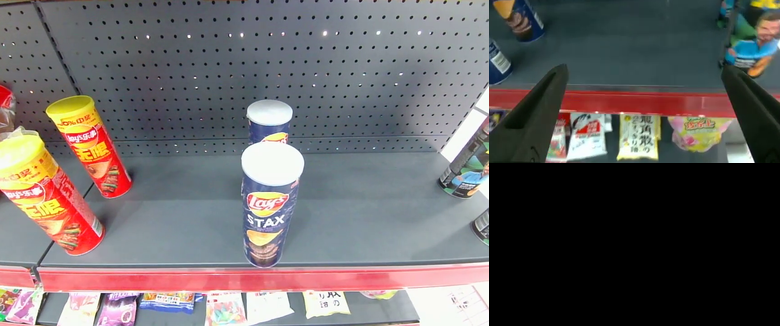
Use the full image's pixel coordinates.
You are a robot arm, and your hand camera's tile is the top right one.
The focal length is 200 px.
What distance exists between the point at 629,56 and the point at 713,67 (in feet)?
0.451

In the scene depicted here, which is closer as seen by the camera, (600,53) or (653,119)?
(600,53)

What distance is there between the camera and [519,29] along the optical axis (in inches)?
15.31

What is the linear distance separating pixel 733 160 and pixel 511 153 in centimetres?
118.9

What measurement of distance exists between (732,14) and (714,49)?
100 millimetres

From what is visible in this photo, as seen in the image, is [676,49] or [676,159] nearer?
[676,49]

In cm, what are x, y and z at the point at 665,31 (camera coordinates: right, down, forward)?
(5.8, -9.6, 38.4)

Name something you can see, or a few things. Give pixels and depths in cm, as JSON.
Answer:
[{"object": "black-and-green can", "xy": [755, 34], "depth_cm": 23.1}]

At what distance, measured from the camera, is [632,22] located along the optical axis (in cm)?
41.8

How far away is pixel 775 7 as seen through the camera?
0.202m

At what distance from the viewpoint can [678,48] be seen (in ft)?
1.138

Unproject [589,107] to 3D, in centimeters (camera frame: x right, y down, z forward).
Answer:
(-7.5, 4.2, 32.8)

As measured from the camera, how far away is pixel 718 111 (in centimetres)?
29.5

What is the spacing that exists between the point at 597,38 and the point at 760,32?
0.906 ft

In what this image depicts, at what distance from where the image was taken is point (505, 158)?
0.213ft

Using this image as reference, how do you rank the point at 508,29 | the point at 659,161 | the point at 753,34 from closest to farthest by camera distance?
the point at 753,34, the point at 508,29, the point at 659,161

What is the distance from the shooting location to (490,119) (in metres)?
0.789

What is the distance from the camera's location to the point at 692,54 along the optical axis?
0.334m
